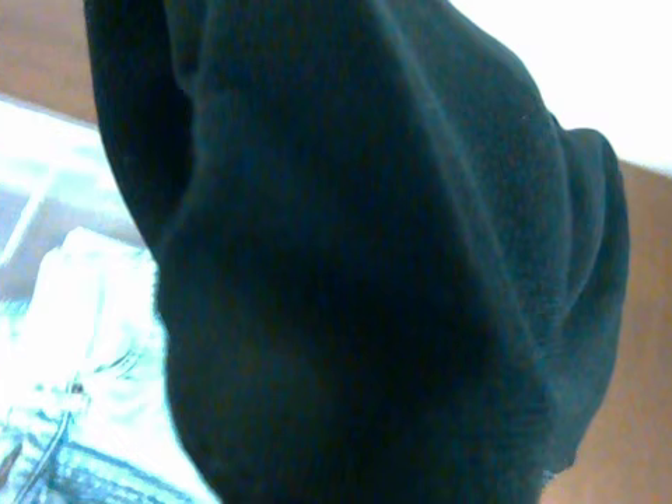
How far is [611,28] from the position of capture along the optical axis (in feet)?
1.136

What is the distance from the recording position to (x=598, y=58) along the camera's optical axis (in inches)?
14.75

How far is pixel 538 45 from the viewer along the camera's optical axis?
38.3cm

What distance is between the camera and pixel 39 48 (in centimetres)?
46.5

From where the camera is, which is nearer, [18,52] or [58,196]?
[58,196]

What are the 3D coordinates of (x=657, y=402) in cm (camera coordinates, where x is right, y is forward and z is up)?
(29.2, 39.5, -13.7)

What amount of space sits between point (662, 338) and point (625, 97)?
229 mm

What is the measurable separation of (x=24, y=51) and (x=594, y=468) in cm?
66.3

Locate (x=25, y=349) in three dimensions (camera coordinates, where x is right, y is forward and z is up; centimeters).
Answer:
(-24.1, 36.4, -7.6)

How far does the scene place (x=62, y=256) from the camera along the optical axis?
38.9 centimetres

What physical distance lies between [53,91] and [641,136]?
58.9 centimetres

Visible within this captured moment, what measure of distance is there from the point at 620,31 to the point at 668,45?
0.130 ft

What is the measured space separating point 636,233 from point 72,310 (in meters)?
0.522

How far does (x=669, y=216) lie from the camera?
1.463 ft

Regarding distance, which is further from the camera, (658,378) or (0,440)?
(658,378)

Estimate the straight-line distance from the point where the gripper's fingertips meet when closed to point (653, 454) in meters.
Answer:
0.423

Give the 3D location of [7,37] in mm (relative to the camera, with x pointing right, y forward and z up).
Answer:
(-328, 467, 215)

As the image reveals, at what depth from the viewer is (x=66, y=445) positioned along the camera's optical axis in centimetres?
34.2

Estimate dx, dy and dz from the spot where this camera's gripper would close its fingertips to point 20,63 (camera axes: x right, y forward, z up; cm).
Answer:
(-31.5, 36.4, 22.0)

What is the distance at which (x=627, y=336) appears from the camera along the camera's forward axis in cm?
41.0

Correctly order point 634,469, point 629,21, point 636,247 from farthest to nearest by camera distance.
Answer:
1. point 636,247
2. point 634,469
3. point 629,21

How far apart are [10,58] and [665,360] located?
2.281 ft

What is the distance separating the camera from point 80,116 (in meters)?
0.446

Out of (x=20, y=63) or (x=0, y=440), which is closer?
(x=0, y=440)

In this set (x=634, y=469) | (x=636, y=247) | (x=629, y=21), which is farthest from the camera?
(x=636, y=247)

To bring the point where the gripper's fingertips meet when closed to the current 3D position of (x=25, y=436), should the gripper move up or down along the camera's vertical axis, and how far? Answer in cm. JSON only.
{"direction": "down", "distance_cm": 10.2}

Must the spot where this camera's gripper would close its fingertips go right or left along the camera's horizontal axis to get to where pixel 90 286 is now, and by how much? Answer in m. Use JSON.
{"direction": "left", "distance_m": 0.206}
